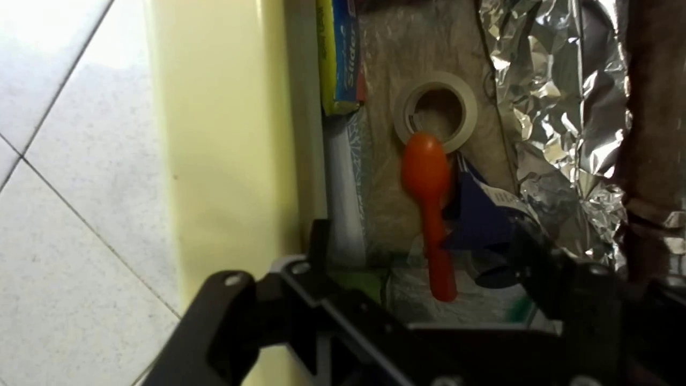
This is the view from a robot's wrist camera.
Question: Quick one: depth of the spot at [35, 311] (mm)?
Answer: The estimated depth of the spot at [35, 311] from the camera is 195 mm.

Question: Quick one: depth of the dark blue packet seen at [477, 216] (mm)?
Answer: The dark blue packet seen at [477, 216] lies at roughly 269 mm from the camera.

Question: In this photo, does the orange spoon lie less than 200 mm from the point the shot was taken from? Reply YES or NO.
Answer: NO

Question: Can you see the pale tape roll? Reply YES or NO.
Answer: YES

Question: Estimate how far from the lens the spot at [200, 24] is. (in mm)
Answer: In camera coordinates, the spot at [200, 24] has a depth of 141 mm.

